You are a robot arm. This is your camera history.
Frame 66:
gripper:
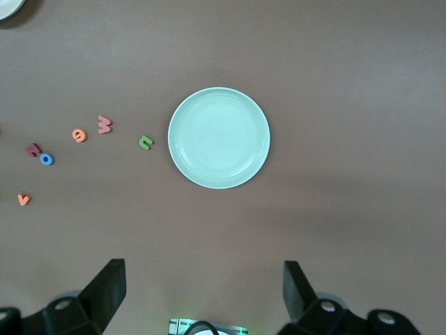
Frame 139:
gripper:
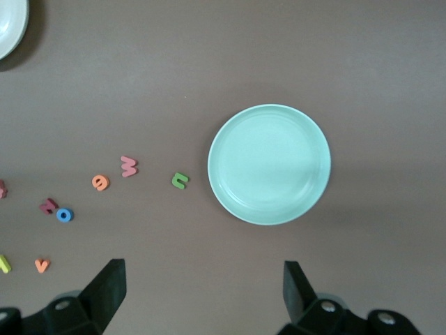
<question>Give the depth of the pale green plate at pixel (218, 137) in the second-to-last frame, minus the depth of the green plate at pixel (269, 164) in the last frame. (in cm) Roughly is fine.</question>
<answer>9 cm.</answer>
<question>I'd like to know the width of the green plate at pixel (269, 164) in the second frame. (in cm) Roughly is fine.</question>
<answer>20 cm.</answer>
